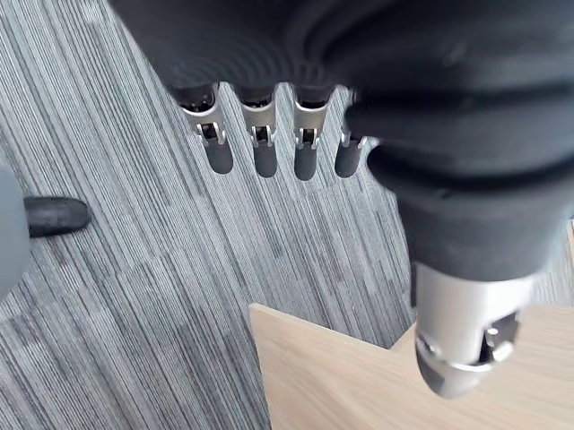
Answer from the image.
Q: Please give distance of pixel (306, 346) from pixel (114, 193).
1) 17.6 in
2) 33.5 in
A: 1)
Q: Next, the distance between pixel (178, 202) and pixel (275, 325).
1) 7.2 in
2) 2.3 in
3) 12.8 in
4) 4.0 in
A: 3)
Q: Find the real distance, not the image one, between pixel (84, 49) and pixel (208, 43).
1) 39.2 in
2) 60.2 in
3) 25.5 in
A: 3)
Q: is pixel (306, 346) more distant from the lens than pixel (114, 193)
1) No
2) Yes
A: 1)
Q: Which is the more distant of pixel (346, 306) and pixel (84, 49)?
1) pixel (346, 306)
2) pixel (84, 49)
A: 1)
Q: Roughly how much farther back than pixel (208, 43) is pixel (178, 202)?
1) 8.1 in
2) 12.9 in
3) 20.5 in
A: 3)
